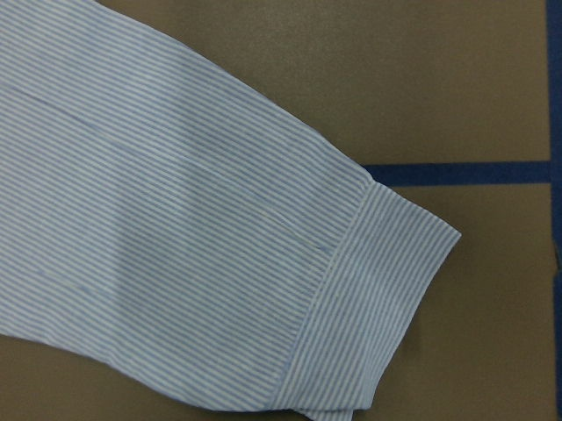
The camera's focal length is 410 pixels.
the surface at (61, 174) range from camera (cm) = 18.0
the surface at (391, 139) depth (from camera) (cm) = 18.1
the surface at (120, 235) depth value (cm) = 18.0
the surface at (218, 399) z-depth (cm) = 17.0
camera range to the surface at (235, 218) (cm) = 18.0
